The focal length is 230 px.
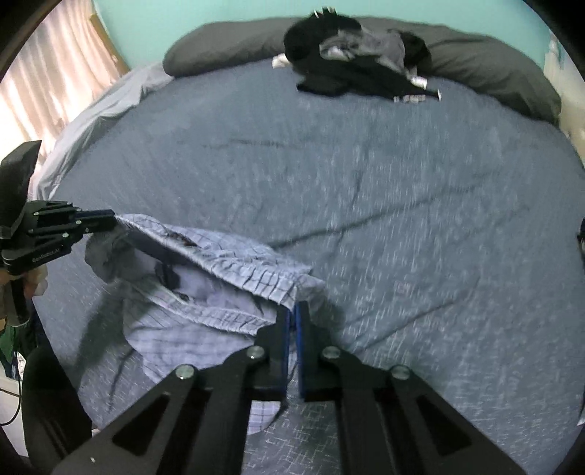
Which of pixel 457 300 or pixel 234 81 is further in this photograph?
pixel 234 81

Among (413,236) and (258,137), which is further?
(258,137)

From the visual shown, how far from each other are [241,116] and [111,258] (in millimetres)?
398

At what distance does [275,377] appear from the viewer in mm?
69

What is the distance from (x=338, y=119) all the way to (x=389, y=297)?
0.346 meters

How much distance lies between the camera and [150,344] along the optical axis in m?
0.181

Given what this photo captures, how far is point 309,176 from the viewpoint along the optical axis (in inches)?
12.14

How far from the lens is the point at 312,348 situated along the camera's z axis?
3.24 inches

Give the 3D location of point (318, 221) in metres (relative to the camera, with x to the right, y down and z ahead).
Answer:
(0.033, -0.037, 0.271)

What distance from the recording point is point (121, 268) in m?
0.210

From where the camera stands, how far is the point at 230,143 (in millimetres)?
381

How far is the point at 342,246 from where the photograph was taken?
0.253 metres

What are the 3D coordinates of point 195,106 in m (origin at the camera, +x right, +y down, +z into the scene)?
(-0.291, -0.439, 0.532)

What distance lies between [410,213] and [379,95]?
373 mm

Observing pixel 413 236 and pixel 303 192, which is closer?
pixel 413 236

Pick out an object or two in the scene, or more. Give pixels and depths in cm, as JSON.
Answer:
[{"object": "bed", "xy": [402, 219], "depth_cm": 25.5}, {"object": "plaid shorts", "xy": [205, 292], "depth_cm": 18.7}]

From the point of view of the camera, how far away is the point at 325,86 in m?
0.433

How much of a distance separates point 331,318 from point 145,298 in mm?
205
